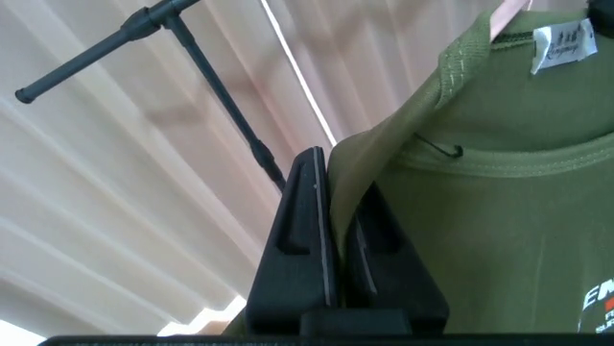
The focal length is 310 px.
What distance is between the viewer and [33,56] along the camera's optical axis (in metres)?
0.621

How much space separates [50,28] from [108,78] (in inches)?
4.89

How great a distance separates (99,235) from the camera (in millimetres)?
942

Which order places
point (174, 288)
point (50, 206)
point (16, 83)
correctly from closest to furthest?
point (16, 83)
point (50, 206)
point (174, 288)

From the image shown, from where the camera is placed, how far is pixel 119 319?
4.027 feet

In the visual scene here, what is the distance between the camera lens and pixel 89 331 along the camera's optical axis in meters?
1.237

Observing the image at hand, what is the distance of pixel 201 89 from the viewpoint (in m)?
0.716

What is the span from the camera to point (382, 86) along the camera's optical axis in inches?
30.37

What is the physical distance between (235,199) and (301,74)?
0.421 metres

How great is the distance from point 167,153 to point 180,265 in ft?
1.539

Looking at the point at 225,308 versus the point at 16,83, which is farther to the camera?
the point at 225,308

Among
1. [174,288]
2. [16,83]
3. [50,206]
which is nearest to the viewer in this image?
[16,83]

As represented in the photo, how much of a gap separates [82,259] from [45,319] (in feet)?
1.353

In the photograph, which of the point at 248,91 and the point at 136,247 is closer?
the point at 248,91

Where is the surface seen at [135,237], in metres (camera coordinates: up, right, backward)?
(-0.199, -0.526, -0.965)

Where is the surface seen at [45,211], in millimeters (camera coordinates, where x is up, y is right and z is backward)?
(-106, -723, -859)

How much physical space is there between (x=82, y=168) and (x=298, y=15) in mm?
662

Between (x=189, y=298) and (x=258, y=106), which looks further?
(x=189, y=298)

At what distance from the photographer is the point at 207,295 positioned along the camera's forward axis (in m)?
1.208

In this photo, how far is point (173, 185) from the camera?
2.828ft

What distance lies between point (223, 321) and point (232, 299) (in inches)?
6.70

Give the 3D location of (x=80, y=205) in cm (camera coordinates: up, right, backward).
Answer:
(-8.7, -62.8, -86.3)

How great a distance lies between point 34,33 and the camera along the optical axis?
1.953 feet
